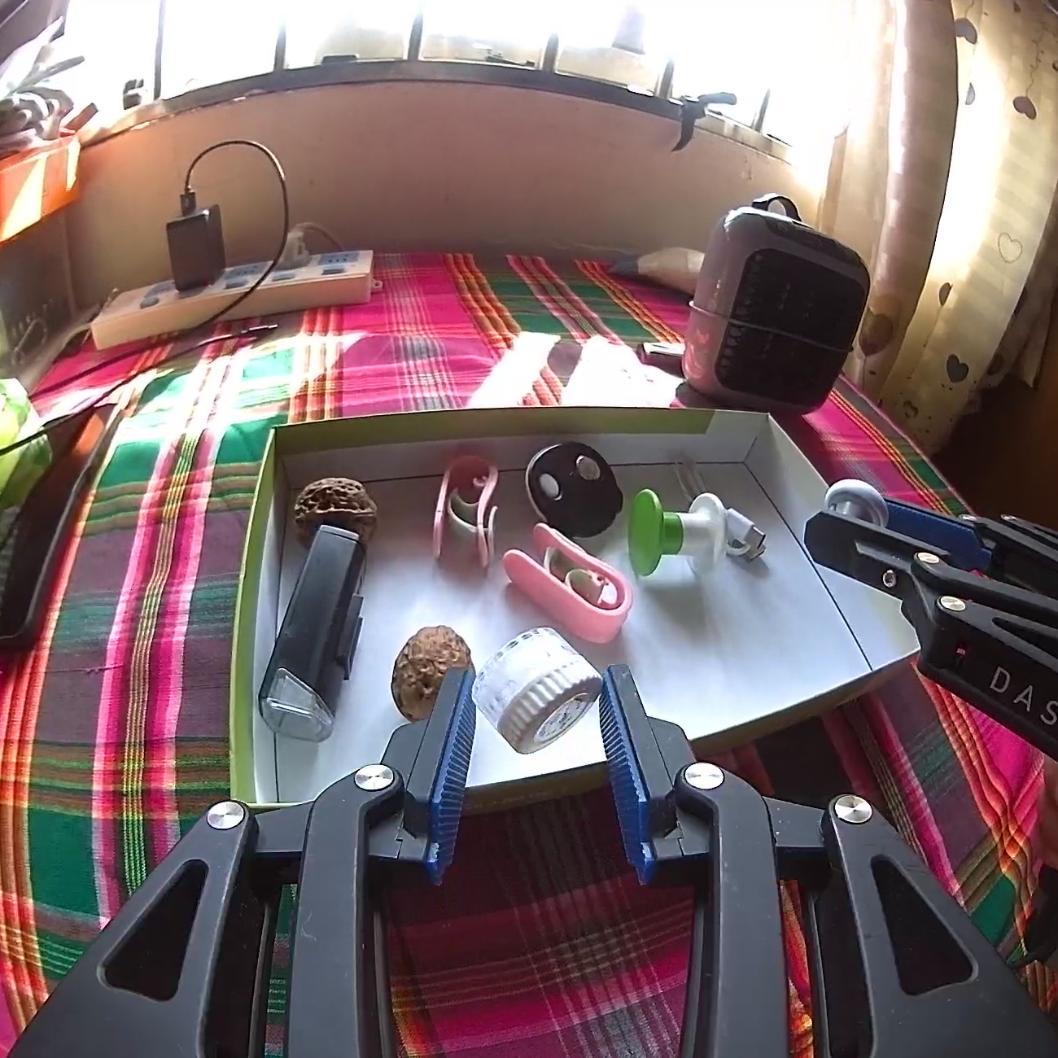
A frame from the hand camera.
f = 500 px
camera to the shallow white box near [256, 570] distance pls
14 centimeters
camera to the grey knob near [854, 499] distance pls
15 centimeters
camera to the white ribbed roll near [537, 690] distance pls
11 centimeters
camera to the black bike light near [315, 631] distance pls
13 centimeters
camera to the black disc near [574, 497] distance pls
20 centimeters
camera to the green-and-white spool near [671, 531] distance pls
18 centimeters
